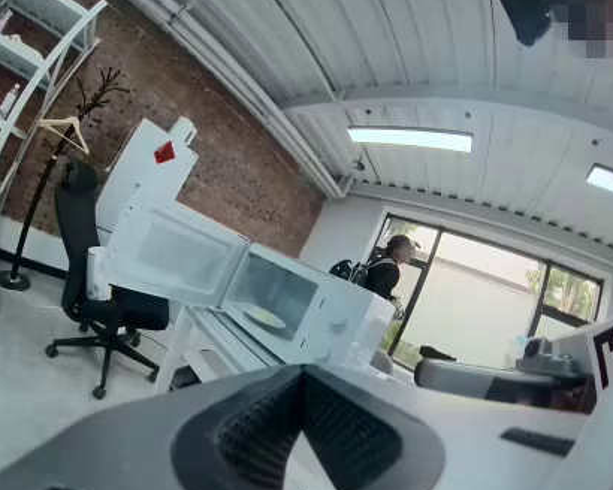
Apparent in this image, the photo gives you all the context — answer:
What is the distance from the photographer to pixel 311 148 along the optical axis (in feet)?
10.15

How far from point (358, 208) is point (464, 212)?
63.10 inches

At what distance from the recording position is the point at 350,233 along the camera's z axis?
355.2 centimetres

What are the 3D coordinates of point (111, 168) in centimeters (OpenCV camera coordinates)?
(-130.5, -53.4, 118.6)

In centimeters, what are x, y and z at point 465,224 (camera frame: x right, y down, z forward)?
(220.2, -29.4, 276.5)

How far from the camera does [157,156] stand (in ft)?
4.44

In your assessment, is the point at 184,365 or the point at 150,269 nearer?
the point at 150,269

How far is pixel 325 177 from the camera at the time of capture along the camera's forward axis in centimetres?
332.5

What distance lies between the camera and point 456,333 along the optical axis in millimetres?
2575

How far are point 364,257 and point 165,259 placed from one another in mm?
3096

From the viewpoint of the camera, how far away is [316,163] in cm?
304.6

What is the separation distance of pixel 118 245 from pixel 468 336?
11.531ft

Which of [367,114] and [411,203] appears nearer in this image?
[367,114]

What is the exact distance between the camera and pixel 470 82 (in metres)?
1.34

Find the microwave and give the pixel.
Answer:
(298,302)

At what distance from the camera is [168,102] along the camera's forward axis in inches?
68.68

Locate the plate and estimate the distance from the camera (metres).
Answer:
(265, 315), 0.589 metres

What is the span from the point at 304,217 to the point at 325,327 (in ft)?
10.92

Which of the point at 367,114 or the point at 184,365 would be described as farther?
the point at 367,114
